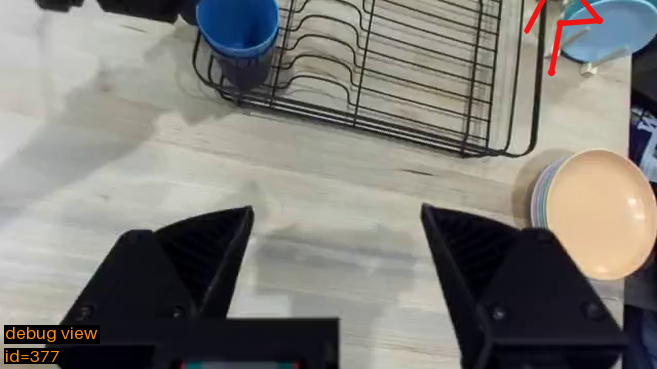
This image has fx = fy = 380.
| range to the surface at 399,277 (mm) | 491 |
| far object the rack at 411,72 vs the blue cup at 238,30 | rack |
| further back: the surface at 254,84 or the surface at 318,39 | surface at 318,39 |
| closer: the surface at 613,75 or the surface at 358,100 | surface at 358,100 |
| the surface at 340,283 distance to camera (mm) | 475 |
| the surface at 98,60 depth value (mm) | 455 |
